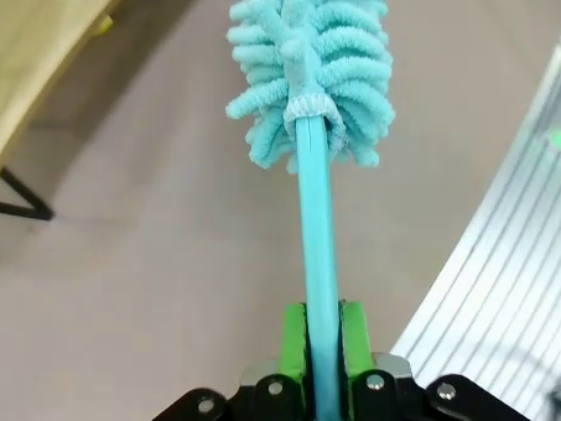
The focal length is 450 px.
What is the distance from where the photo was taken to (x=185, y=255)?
0.467 m

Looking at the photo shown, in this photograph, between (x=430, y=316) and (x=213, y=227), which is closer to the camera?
(x=213, y=227)

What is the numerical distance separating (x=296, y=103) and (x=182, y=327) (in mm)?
381

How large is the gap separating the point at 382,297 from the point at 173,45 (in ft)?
1.209

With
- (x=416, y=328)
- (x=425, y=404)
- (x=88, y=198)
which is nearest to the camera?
(x=425, y=404)

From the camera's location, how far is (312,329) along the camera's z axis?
0.128 metres

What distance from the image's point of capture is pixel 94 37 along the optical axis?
0.488 meters

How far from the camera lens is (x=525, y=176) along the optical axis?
63.5 centimetres

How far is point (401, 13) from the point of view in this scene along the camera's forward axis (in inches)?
19.71

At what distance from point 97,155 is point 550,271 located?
2.198 ft

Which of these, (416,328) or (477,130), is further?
(416,328)

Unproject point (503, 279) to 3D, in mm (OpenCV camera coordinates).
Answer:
(336, 106, 619)

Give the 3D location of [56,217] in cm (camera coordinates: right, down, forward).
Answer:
(-25.3, 0.9, 46.6)

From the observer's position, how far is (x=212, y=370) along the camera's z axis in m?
0.457

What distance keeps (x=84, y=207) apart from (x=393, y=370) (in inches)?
17.24

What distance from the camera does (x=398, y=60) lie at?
49.5 cm

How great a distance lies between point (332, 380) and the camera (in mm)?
125

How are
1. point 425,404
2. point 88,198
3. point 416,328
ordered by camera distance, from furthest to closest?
point 416,328
point 88,198
point 425,404

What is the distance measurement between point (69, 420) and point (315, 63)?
497mm

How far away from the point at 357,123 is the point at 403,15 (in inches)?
17.05

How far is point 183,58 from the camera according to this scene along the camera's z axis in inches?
19.17

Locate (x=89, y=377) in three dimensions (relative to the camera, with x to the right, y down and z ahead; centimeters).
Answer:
(-21.4, 18.7, 45.1)

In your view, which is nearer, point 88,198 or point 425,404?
point 425,404
